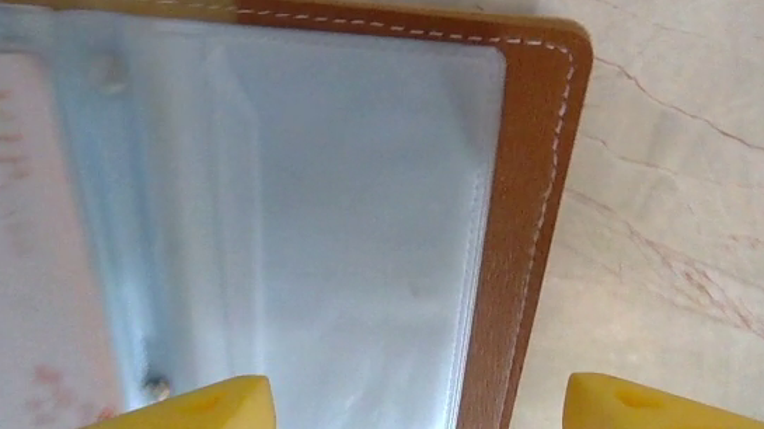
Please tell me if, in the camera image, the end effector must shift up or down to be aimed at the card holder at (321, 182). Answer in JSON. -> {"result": "up"}
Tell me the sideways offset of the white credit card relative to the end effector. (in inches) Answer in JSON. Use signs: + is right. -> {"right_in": -3.0}
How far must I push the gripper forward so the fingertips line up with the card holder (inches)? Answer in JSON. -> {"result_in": 0.7}
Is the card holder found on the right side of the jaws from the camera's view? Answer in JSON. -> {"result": false}
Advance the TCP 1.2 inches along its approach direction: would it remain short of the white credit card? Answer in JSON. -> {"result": false}
